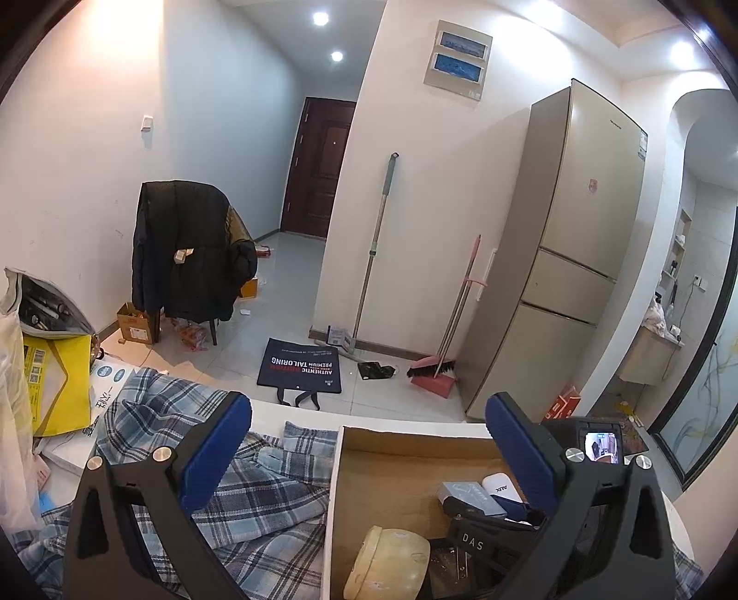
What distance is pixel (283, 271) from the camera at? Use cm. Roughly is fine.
Around 273 centimeters.

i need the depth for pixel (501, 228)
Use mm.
Around 1422 millimeters.

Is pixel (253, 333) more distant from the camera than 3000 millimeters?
No.

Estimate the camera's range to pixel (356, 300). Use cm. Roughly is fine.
Around 167 centimeters.

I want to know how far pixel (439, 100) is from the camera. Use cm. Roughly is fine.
Around 117 centimeters.

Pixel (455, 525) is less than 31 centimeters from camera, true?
Yes.

